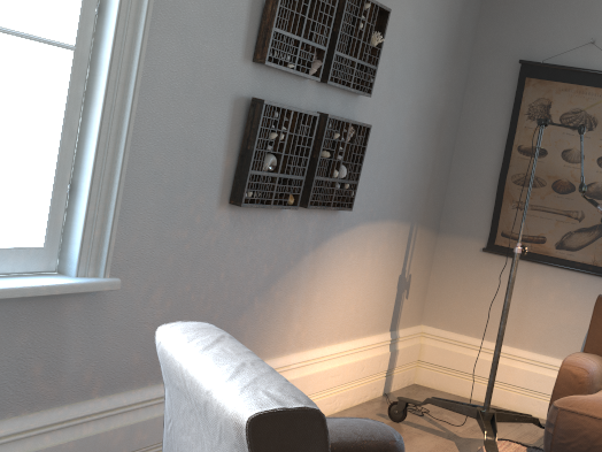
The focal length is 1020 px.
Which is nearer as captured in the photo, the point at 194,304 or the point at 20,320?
the point at 20,320

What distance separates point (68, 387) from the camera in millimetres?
3289

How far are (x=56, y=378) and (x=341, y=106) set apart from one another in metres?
1.96

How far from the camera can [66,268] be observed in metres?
3.20

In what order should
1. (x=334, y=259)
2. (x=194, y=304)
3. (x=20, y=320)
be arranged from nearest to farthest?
(x=20, y=320), (x=194, y=304), (x=334, y=259)

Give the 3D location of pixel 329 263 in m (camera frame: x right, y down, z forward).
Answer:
(0.13, 0.18, 4.82)

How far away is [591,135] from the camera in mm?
5652

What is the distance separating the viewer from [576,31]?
18.8 ft

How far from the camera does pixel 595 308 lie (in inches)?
201

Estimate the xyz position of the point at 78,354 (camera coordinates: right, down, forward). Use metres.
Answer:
(-0.70, 0.41, 3.30)

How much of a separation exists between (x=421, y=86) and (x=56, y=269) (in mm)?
2736

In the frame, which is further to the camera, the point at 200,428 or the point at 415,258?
the point at 415,258

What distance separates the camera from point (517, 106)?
19.2 feet

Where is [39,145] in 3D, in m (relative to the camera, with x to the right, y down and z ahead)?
(-0.81, -0.25, 3.25)

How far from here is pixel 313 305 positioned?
4.76 metres

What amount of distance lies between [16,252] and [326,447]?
4.42 feet

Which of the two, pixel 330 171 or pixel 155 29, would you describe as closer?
pixel 155 29

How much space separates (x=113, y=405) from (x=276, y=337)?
3.74 feet

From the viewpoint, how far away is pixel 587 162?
18.6ft

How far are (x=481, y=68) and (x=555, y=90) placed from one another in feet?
1.58

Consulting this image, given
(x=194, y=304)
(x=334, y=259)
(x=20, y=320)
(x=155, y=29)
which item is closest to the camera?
(x=20, y=320)

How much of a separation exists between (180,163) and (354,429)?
1.22m

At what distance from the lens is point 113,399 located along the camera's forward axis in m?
3.49
